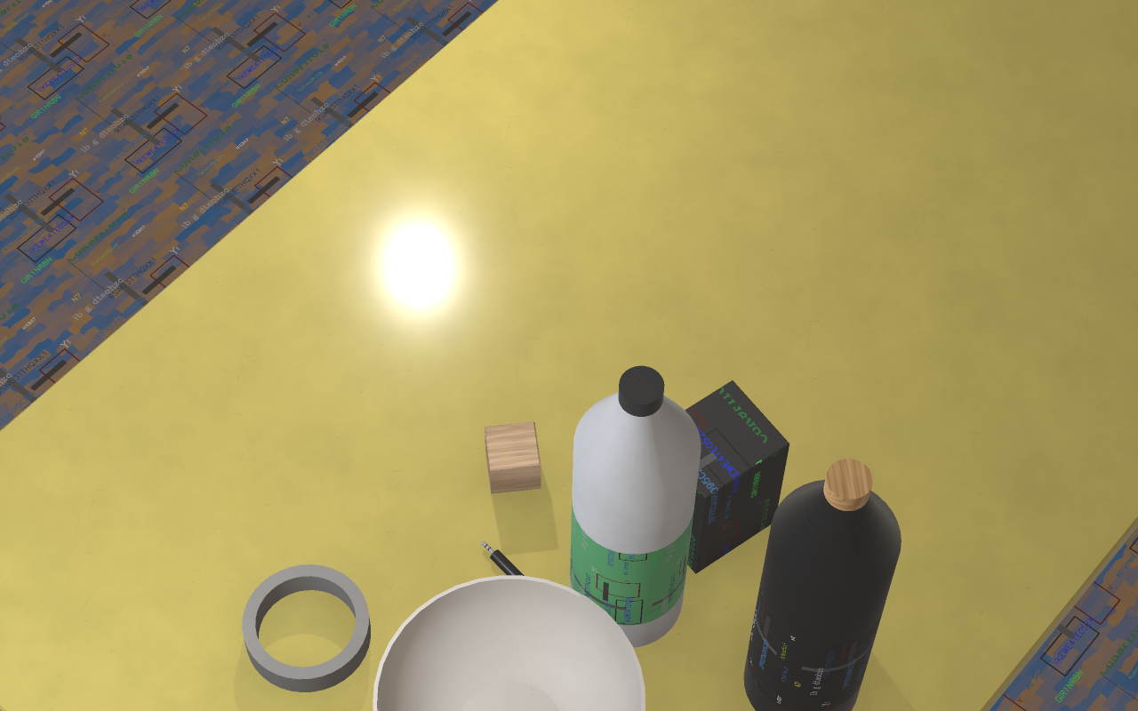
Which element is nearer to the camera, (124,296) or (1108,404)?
(1108,404)

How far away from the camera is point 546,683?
5.535ft

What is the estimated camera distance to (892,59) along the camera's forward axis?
202.8 centimetres

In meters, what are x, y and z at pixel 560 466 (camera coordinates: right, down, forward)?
(-0.007, 0.089, 1.795)

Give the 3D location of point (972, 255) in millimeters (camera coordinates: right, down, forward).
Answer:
(345, -86, 1911)

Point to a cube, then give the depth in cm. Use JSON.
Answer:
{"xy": [513, 457], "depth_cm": 175.3}

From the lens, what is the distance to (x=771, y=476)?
169.2 centimetres

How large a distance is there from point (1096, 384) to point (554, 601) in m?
0.502

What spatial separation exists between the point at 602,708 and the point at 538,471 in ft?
0.664

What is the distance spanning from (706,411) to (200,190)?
1588mm

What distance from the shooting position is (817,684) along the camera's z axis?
159.7 centimetres

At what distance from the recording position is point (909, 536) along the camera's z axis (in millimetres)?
1764

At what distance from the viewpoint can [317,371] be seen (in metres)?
1.840

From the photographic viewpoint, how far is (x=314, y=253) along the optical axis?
6.248 ft

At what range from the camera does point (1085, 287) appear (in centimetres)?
189.5

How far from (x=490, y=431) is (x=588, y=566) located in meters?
0.186

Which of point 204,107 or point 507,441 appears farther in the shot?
point 204,107

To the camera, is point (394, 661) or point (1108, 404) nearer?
point (394, 661)
